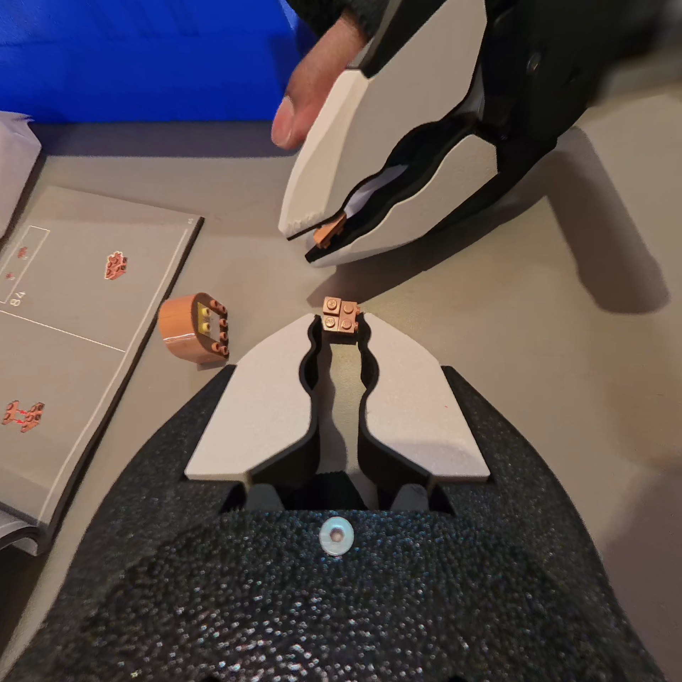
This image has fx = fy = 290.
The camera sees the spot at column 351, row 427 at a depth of 14cm.
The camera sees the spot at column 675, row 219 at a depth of 15cm.
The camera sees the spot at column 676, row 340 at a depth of 13cm.
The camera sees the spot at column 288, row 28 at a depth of 14cm.
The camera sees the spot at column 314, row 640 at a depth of 4cm.
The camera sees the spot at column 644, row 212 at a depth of 15cm.
